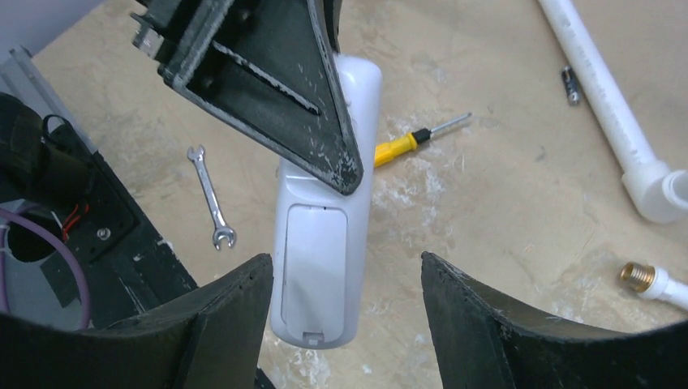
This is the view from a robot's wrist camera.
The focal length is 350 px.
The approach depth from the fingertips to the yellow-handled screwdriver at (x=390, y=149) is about 198 mm.
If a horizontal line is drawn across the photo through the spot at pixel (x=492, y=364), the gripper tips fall above it.
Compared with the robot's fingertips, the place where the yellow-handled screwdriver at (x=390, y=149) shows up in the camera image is higher.
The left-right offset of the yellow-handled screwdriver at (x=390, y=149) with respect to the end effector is 43 mm right.
